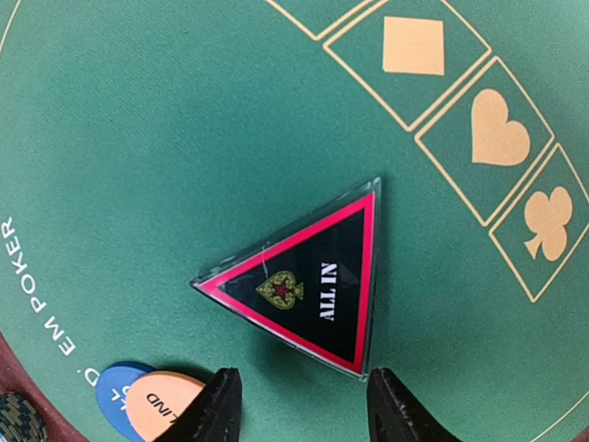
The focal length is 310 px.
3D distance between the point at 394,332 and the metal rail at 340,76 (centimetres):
can't see any metal rail
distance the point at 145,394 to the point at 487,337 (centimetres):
14.1
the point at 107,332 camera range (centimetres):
10.7
